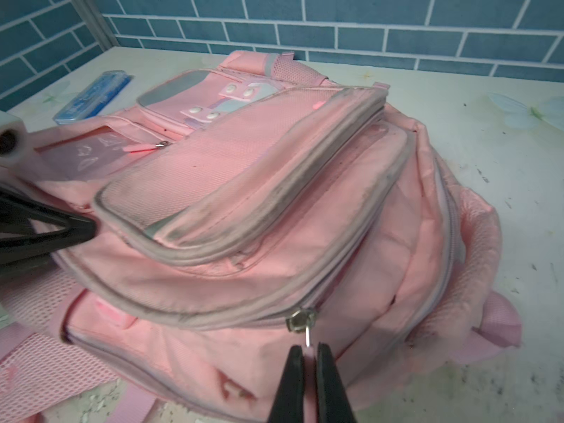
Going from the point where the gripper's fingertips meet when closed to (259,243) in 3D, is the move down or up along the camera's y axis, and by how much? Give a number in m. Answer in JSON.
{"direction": "up", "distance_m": 0.038}

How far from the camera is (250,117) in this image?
0.724 feet

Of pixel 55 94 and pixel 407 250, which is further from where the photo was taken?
pixel 55 94

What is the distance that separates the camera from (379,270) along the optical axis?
0.434ft

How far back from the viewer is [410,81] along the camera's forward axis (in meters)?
0.389

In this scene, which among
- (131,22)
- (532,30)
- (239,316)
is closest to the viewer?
(239,316)

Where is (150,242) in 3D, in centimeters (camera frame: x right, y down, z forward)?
(-7.0, 1.6, 13.7)

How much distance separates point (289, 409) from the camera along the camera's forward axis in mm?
62

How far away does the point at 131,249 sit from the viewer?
0.502 feet

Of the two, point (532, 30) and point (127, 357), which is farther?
point (532, 30)

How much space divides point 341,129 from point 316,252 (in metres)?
0.083

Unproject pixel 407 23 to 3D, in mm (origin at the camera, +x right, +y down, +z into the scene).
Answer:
(215, -298, 394)

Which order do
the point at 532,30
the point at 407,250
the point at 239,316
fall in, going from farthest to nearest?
the point at 532,30 → the point at 407,250 → the point at 239,316

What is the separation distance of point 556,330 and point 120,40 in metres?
0.988

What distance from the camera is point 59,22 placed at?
0.633 metres

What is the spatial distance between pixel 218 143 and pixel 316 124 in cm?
7.9

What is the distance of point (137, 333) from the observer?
0.154 meters

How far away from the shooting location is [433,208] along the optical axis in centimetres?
15.9

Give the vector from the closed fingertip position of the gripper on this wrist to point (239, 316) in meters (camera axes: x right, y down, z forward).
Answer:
(-0.028, -0.009, 0.019)

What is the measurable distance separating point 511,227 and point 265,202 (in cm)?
25.2

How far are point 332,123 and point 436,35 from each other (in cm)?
38.7

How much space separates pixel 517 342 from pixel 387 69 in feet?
1.395

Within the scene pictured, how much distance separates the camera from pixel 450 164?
0.893 feet

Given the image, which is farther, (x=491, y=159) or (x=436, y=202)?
(x=491, y=159)

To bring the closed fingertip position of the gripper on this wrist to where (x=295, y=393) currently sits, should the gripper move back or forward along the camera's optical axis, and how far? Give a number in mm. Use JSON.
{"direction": "back", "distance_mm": 25}

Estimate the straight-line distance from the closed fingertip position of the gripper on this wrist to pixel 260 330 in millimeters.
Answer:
29

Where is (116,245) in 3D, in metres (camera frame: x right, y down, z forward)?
(-0.100, 0.020, 0.158)
